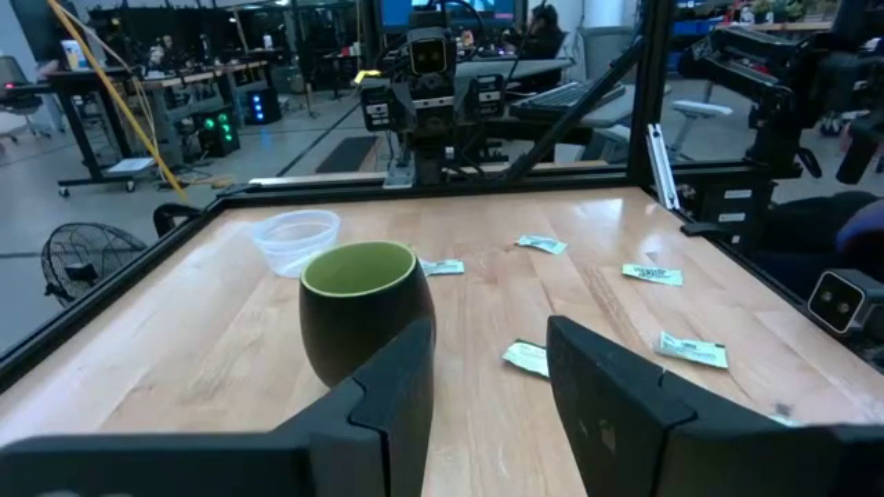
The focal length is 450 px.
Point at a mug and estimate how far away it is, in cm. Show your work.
Location: (366, 297)
Edges: (301, 331), (424, 278)
Span in the image = sqrt((424 - 301)^2 + (331 - 278)^2) = 134 px
Actual span ≈ 9.5 cm
Distance from the camera = focal length * actual span / span in the image = 450 * 9.5 / 134 = 31.9 cm
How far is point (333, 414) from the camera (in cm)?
6.1
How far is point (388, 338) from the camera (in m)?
0.311
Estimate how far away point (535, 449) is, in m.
0.302
